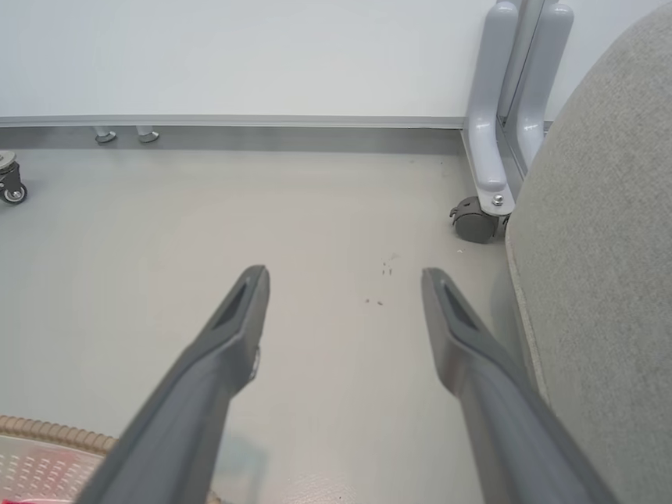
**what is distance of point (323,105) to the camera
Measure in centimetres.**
Approximately 59.1 centimetres

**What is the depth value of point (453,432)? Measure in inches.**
Approximately 14.1 inches

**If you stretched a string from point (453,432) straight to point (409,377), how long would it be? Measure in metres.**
Approximately 0.064 metres

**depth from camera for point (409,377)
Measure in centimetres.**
Approximately 39.7 centimetres

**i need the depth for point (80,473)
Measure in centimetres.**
Approximately 26.5 centimetres

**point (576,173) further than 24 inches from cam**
No

